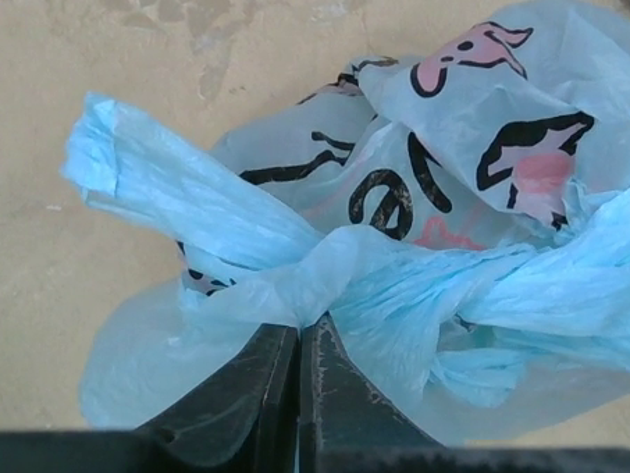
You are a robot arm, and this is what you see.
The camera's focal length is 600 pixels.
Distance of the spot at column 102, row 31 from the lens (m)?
It's 0.347m away.
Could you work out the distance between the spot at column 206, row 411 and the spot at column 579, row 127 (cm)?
14.5cm
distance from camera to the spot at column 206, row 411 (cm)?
8.3cm, roughly.
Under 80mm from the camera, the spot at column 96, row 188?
no
